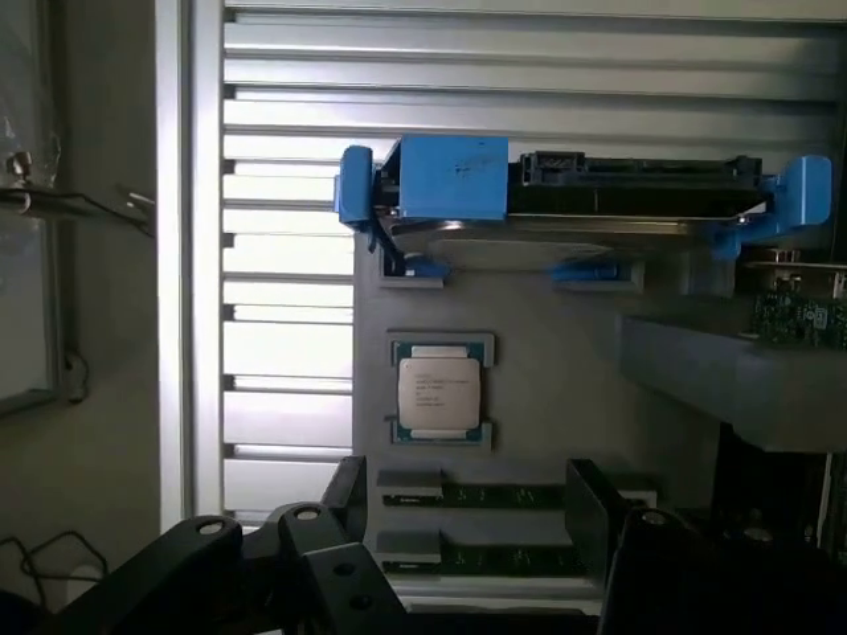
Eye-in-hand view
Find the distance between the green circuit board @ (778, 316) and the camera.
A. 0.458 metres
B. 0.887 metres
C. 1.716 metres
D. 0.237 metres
D. 0.237 metres
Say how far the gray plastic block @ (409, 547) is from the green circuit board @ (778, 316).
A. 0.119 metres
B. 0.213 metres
B. 0.213 metres
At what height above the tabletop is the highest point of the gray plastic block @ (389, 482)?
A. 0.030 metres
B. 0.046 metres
A. 0.030 metres
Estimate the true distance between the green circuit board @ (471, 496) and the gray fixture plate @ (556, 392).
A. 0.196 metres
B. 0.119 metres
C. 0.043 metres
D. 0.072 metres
D. 0.072 metres
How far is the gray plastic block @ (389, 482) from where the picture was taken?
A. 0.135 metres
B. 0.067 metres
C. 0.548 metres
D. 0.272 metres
D. 0.272 metres
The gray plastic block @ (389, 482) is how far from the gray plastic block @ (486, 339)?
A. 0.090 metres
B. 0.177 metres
A. 0.090 metres
